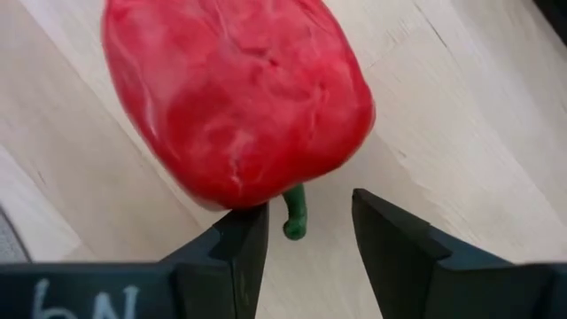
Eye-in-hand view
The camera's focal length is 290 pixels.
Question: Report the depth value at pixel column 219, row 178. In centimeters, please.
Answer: Roughly 7.7 cm.

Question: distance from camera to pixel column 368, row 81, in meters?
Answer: Around 0.140 m.

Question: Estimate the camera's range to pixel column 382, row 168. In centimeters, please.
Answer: Its depth is about 14.2 cm.

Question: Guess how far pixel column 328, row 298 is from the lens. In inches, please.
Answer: 5.5 in.

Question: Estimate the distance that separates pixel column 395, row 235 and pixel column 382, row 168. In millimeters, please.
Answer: I'd say 70 mm.

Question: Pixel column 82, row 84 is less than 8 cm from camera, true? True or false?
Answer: false

